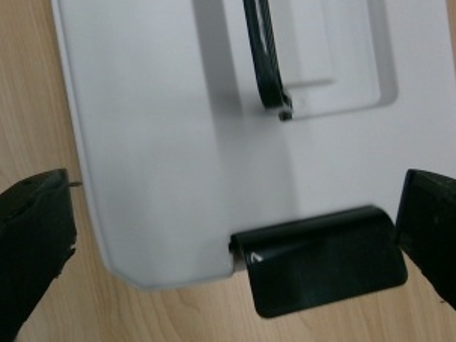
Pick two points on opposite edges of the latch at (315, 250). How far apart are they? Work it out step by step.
Real span ≈ 3.3 cm
Edges: (307, 218), (329, 303)
Span in pixels = sqrt((329 - 307)^2 + (303 - 218)^2) = 88 px
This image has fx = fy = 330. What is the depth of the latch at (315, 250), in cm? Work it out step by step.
Distance from the camera = focal length * real span / span in pixels = 330 * 3.3 / 88 = 12.4 cm
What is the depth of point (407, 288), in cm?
31.2
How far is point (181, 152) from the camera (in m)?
0.137
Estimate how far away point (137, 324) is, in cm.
27.5
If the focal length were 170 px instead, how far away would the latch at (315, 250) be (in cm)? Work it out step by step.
Distance from the camera = focal length * real span / span in pixels = 170 * 3.3 / 88 = 6.4 cm
